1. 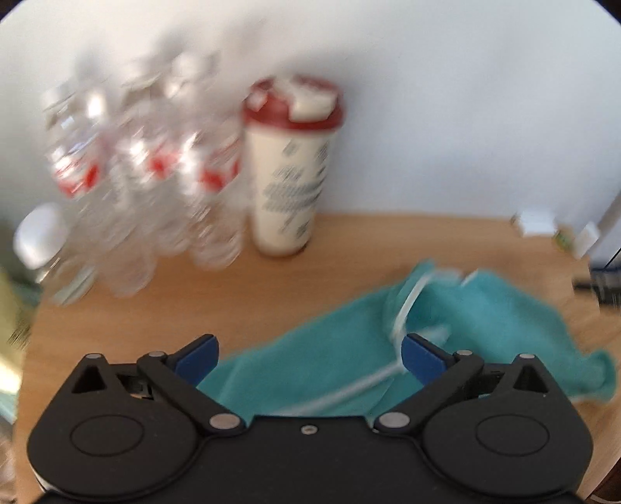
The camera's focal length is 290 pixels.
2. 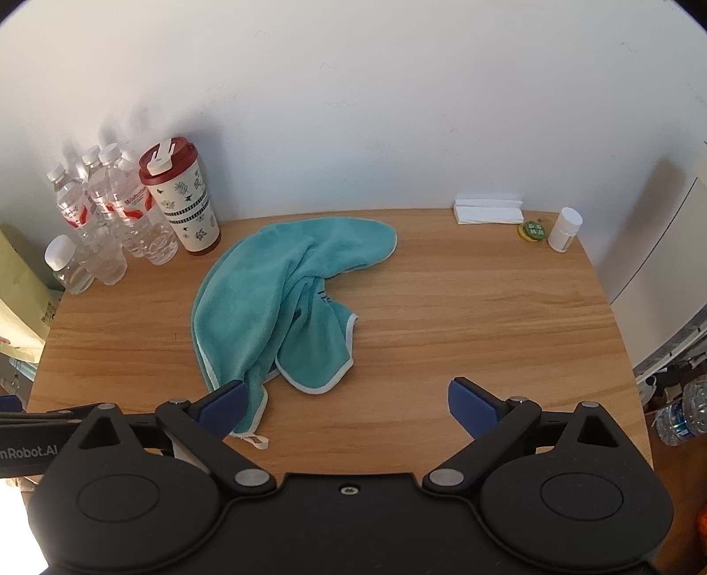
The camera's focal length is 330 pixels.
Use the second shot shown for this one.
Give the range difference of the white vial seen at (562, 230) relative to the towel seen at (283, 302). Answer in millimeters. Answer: 59mm more distance.
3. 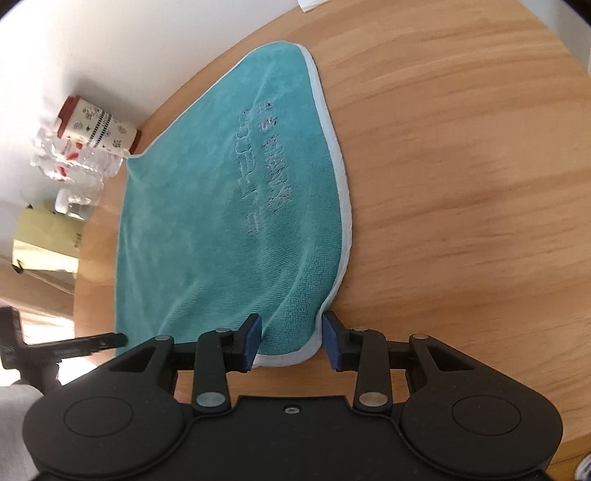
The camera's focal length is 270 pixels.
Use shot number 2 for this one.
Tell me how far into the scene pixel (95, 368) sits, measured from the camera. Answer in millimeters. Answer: Somewhere near 401mm.
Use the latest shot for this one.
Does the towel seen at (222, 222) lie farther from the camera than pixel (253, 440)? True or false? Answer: True
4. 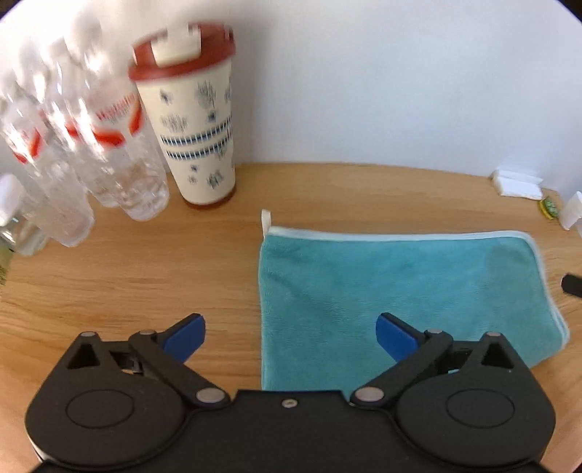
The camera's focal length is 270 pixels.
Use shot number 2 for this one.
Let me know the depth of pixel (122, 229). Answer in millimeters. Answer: About 447mm from the camera.
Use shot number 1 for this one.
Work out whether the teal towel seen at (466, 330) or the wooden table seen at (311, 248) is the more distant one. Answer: The wooden table, by depth.
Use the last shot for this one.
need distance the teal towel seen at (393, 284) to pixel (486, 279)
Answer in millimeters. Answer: The distance is about 128mm.
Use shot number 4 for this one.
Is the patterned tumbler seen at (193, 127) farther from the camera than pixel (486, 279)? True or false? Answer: False
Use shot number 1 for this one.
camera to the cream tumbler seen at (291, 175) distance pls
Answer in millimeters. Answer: The camera is 243mm from the cream tumbler seen at (291, 175).
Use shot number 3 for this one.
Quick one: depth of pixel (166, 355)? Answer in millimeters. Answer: The depth is 76mm.
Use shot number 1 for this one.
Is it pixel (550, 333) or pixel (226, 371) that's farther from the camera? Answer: Pixel (550, 333) sits farther back.
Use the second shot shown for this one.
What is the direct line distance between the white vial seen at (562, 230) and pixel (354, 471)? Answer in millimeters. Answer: It comes to 471mm.
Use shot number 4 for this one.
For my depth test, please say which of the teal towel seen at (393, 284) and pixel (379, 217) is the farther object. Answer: Pixel (379, 217), by depth.
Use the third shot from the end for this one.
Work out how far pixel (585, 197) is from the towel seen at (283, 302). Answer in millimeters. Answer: Roughly 566mm in a straight line.
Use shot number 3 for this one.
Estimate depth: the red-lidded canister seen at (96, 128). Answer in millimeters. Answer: Somewhere near 365mm.
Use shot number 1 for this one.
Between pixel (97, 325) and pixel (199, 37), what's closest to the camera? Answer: Pixel (199, 37).
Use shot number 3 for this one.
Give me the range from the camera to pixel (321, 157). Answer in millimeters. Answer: Depth: 182mm.
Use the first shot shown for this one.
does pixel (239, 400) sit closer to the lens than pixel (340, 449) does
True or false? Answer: False
